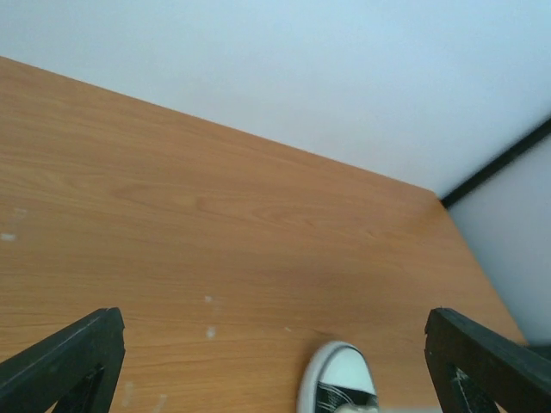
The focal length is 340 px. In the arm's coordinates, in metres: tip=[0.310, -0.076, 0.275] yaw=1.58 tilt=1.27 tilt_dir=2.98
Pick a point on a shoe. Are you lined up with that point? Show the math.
Shoe: pixel (337, 382)
Spot straight below the gripper: below the picture
Gap right in the picture ≈ 0.201 m
Gap up in the picture ≈ 0.078 m
Picture right, in the arm's axes = (cos(yaw), sin(yaw)) = (cos(1.58), sin(1.58)) = (-0.009, 1.000)
Picture up, in the arm's axes = (-sin(yaw), cos(yaw)) = (-1.000, -0.009)
Move = gap right × picture right + gap up × picture up = 0.201 × (-0.009, 1.000) + 0.078 × (-1.000, -0.009) = (-0.080, 0.200) m
Goal = tip + move = (0.310, -0.076) + (-0.080, 0.200) = (0.230, 0.124) m
Length of the move = √((-0.080)² + 0.200²) = 0.215 m
Lined up (within 0.02 m)? 0.215 ≥ 0.02, so no
